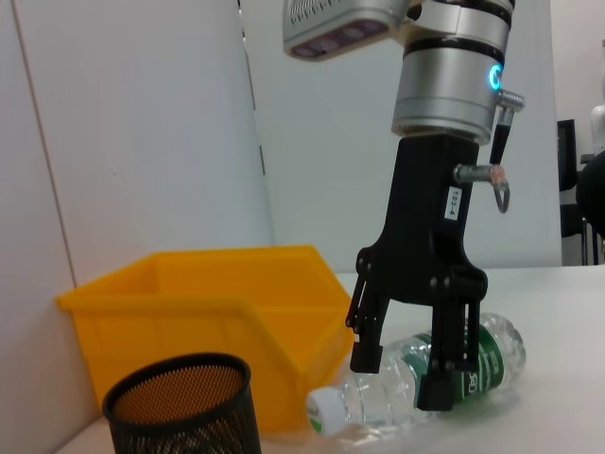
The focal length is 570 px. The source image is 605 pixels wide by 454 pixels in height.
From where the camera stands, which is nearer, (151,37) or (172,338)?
(172,338)

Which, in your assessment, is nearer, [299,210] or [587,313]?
[587,313]

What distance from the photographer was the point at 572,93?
2.449 metres

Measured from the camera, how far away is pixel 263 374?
0.425m

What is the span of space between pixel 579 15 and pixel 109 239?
7.987ft

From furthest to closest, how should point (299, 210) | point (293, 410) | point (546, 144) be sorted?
point (299, 210) → point (546, 144) → point (293, 410)

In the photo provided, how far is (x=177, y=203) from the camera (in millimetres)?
632

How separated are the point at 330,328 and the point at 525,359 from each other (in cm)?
15.4

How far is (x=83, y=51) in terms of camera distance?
0.516 metres

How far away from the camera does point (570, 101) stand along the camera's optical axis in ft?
8.069

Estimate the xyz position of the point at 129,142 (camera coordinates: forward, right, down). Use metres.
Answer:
(0.564, -0.163, -0.085)

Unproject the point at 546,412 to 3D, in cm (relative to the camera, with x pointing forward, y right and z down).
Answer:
(41.5, 17.8, 13.1)

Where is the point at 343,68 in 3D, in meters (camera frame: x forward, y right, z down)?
(0.757, 0.061, -0.211)

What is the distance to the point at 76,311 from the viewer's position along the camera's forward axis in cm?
47.2

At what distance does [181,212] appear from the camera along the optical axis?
0.637 meters

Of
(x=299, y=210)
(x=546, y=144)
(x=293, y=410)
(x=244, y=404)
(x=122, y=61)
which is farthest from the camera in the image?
(x=299, y=210)

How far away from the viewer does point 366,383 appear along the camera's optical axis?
0.411 metres

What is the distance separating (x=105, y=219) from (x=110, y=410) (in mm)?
256

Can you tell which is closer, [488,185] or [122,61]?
[122,61]

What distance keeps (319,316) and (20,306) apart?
244 millimetres

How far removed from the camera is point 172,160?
0.629 metres

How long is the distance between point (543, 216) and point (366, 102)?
263 millimetres

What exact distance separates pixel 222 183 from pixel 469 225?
321 millimetres
